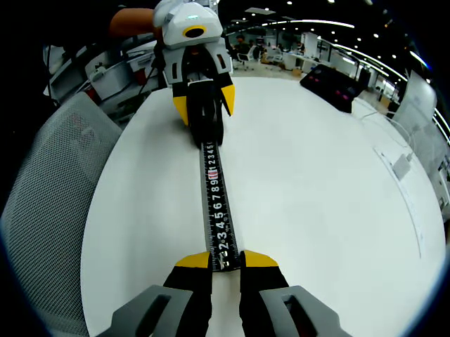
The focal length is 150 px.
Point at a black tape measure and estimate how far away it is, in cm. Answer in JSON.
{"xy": [221, 236], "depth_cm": 12.4}
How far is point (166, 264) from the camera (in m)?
0.12
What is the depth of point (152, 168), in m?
0.20
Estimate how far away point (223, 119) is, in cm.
27.3
